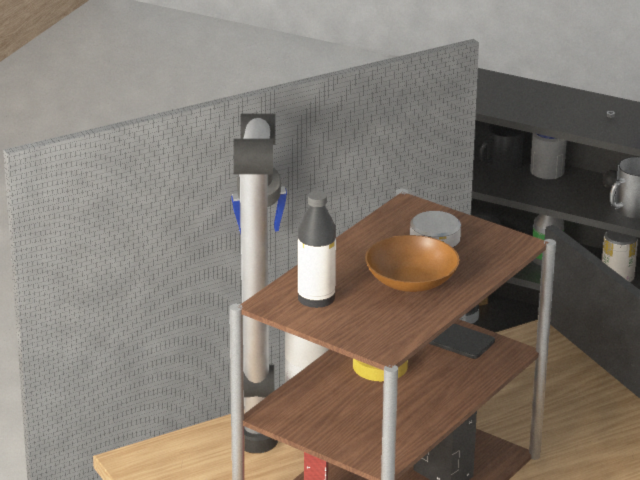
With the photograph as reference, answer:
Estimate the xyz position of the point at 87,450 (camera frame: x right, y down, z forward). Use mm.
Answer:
(-457, 414, 4274)

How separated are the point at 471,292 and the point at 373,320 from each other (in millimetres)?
184

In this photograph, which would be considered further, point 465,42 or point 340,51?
point 340,51

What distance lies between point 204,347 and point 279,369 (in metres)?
0.199

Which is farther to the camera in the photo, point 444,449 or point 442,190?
point 442,190

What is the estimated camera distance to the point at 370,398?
11.986 ft

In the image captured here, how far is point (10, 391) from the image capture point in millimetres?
5515

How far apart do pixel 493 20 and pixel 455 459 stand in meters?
3.461

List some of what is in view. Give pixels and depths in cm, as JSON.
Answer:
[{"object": "bottle", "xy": [316, 254], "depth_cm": 344.0}]

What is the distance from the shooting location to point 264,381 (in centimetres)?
383.5

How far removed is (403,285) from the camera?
11.445ft

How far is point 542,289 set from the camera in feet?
12.193

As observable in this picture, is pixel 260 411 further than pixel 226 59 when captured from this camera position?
No

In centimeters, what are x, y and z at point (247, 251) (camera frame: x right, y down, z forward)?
(-12.1, 1.9, 362.4)

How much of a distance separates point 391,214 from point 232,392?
1.450 feet

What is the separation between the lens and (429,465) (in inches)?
149.87

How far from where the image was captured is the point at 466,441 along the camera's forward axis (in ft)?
12.367

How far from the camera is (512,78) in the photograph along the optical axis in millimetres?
4865
